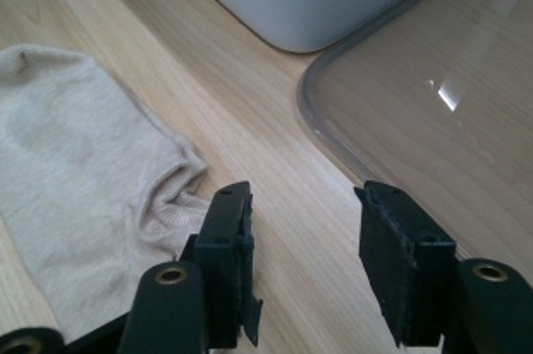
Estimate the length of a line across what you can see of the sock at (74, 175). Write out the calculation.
Physical span: about 8.5 cm
Edge pixels: (2, 214), (166, 126)
Apparent span = sqrt((166 - 2)^2 + (214 - 126)^2) = 186 px
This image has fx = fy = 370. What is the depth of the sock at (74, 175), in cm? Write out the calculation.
Depth = focal length * physical span / apparent span = 370 * 8.5 / 186 = 16.9 cm
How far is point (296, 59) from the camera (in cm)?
21.3
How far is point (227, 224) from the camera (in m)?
0.083
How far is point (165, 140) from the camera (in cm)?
18.3
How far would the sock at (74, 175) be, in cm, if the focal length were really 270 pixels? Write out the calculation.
Depth = focal length * physical span / apparent span = 270 * 8.5 / 186 = 12.3 cm
